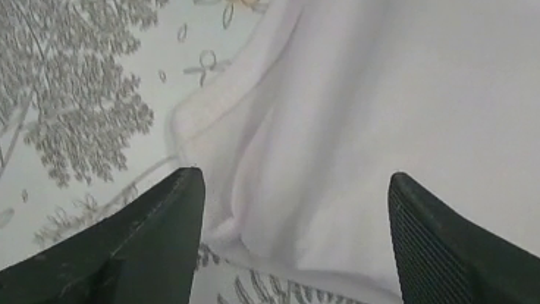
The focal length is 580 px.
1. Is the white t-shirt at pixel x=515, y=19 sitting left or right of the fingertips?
right
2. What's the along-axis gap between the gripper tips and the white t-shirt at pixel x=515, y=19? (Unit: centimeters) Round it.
9 cm
